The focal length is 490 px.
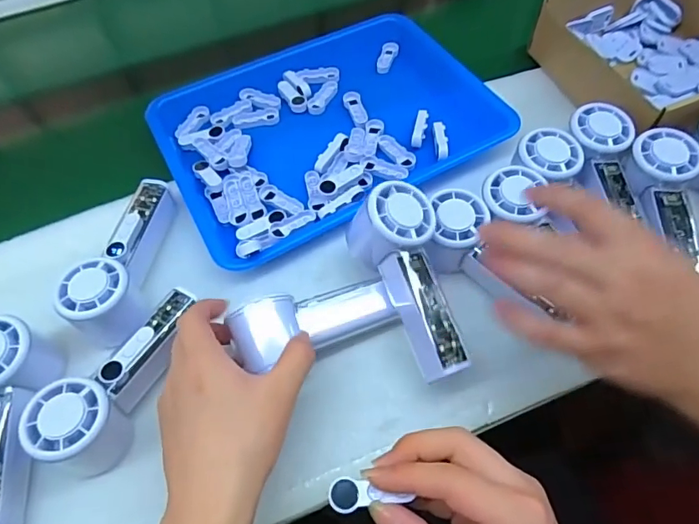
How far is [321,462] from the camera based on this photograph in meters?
0.371

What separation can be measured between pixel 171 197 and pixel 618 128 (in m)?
0.432

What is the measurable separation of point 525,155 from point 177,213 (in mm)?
338

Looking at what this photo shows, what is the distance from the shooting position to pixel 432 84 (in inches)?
22.88

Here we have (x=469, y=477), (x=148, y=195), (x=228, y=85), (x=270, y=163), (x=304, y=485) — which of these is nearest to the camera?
(x=469, y=477)

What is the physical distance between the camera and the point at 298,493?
14.08 inches

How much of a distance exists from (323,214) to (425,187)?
4.13 inches

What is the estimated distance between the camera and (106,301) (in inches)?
15.21

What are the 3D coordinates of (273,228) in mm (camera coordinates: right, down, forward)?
(-72, -32, 463)

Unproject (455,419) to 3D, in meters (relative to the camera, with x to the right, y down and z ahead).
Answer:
(0.084, 0.124, 0.389)

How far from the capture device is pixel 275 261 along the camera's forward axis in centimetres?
47.5

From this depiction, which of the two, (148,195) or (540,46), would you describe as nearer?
(148,195)

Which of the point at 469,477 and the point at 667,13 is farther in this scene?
the point at 667,13

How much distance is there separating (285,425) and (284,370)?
3.5 centimetres

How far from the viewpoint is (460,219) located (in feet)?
1.360

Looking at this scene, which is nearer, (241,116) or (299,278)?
(299,278)

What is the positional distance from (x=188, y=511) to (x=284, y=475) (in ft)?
0.314

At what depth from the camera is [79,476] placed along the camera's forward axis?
1.214 ft

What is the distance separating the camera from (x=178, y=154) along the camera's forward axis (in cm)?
51.2

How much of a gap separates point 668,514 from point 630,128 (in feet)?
2.519

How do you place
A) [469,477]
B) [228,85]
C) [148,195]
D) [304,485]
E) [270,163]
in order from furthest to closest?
[228,85], [270,163], [148,195], [304,485], [469,477]

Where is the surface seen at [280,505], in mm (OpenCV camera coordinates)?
(-49, 174, 352)

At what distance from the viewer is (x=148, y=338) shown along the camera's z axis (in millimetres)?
388
